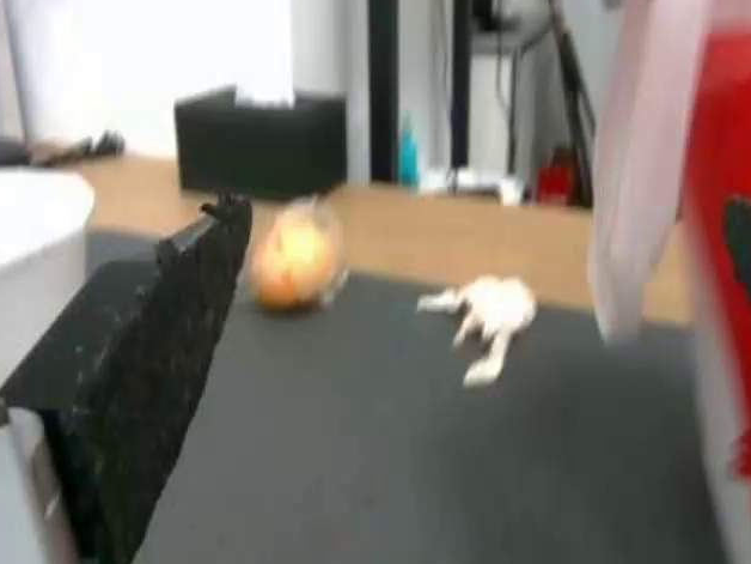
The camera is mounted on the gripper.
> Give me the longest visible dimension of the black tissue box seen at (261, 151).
approx. 0.226 m
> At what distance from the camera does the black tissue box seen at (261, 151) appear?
approx. 0.762 m
